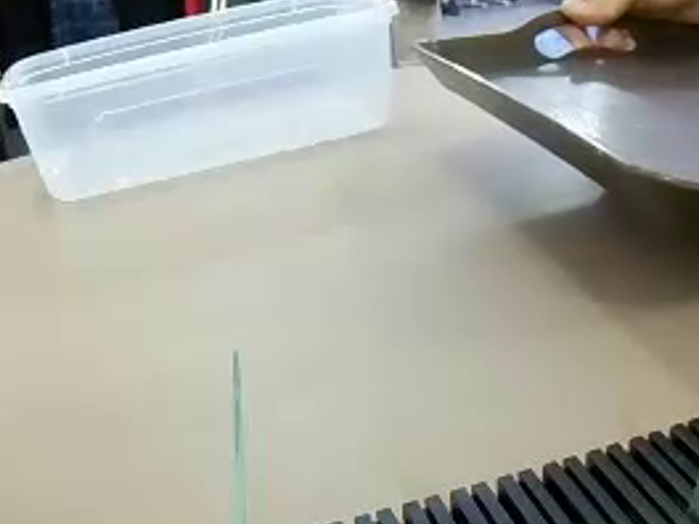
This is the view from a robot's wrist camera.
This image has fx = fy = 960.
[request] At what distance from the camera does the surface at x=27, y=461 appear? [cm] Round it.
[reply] The camera sees the surface at x=27, y=461 at a depth of 38 cm.
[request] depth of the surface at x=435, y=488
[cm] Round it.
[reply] The surface at x=435, y=488 lies at roughly 33 cm from the camera.
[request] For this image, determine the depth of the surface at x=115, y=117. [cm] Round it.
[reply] From where the picture was taken, the surface at x=115, y=117 is about 72 cm away.
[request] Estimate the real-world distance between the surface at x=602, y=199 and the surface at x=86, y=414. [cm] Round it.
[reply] The distance separating the surface at x=602, y=199 and the surface at x=86, y=414 is roughly 34 cm.
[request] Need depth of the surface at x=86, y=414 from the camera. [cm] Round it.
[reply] The surface at x=86, y=414 appears at a camera distance of 41 cm.
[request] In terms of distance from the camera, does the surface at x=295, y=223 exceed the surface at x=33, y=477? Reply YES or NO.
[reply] YES.
